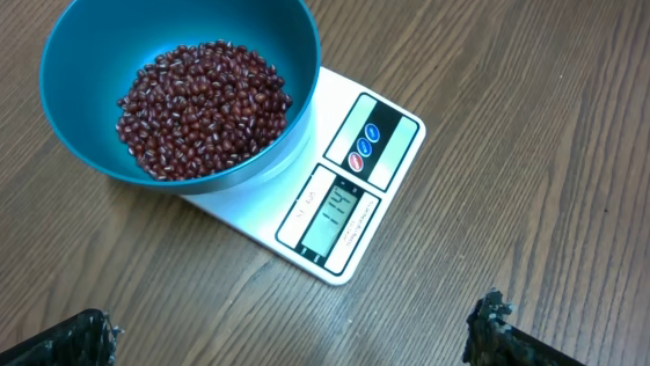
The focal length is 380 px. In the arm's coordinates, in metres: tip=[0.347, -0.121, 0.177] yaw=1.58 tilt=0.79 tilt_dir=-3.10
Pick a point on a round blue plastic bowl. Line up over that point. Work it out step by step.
Round blue plastic bowl: at (121, 26)
Where the gripper would land: (301, 331)
Gap right in the picture ≈ -0.127 m
Gap up in the picture ≈ 0.204 m
Picture right, in the arm's axes = (cos(yaw), sin(yaw)) = (cos(1.58), sin(1.58)) = (-0.009, 1.000)
Picture up, in the arm's axes = (-sin(yaw), cos(yaw)) = (-1.000, -0.009)
Move = gap right × picture right + gap up × picture up = -0.127 × (-0.009, 1.000) + 0.204 × (-1.000, -0.009) = (-0.203, -0.129) m
Goal = tip + move = (0.347, -0.121) + (-0.203, -0.129) = (0.144, -0.250) m
Length of the move = √((-0.203)² + (-0.129)²) = 0.241 m
Lined up before the move (within 0.02 m)? 0.241 ≥ 0.02, so no
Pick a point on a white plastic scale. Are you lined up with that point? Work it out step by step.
White plastic scale: at (308, 207)
Where the gripper would land: (301, 331)
Gap right in the picture ≈ 0.006 m
Gap up in the picture ≈ 0.087 m
Picture right, in the arm's axes = (cos(yaw), sin(yaw)) = (cos(1.58), sin(1.58)) = (-0.009, 1.000)
Picture up, in the arm's axes = (-sin(yaw), cos(yaw)) = (-1.000, -0.009)
Move = gap right × picture right + gap up × picture up = 0.006 × (-0.009, 1.000) + 0.087 × (-1.000, -0.009) = (-0.087, 0.005) m
Goal = tip + move = (0.347, -0.121) + (-0.087, 0.005) = (0.260, -0.116) m
Length of the move = √((-0.087)² + 0.005²) = 0.087 m
Lined up (within 0.02 m)? 0.087 ≥ 0.02, so no
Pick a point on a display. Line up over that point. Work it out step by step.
Display: at (340, 203)
Where the gripper would land: (301, 331)
Gap right in the picture ≈ 0.029 m
Gap up in the picture ≈ 0.091 m
Picture right, in the arm's axes = (cos(yaw), sin(yaw)) = (cos(1.58), sin(1.58)) = (-0.009, 1.000)
Picture up, in the arm's axes = (-sin(yaw), cos(yaw)) = (-1.000, -0.009)
Move = gap right × picture right + gap up × picture up = 0.029 × (-0.009, 1.000) + 0.091 × (-1.000, -0.009) = (-0.091, 0.028) m
Goal = tip + move = (0.347, -0.121) + (-0.091, 0.028) = (0.256, -0.093) m
Length of the move = √((-0.091)² + 0.028²) = 0.095 m
Lined up before the move (within 0.02 m)? 0.095 ≥ 0.02, so no
